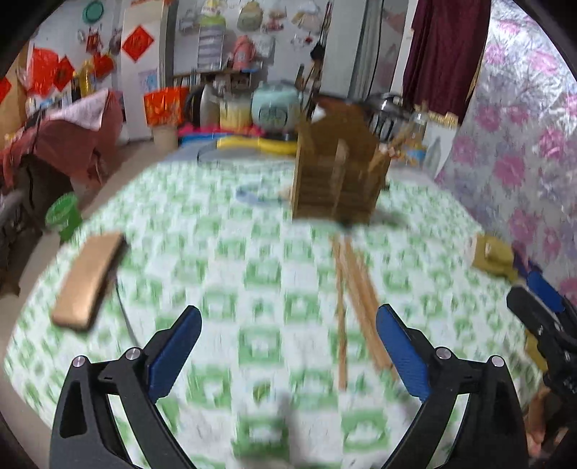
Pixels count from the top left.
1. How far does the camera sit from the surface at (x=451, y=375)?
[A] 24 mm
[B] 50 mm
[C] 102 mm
B
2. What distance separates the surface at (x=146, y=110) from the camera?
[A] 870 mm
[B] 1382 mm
B
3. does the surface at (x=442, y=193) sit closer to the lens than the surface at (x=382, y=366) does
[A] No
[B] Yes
A
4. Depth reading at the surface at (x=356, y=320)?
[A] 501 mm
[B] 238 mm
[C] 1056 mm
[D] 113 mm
B
